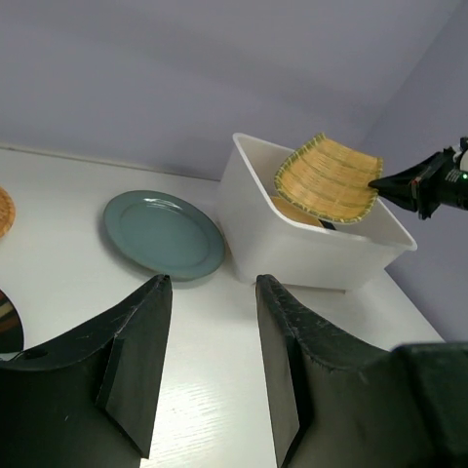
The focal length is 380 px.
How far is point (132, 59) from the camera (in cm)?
67.1
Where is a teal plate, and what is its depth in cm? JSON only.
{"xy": [156, 228], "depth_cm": 67.3}
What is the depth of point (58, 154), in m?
0.73
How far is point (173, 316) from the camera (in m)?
0.55
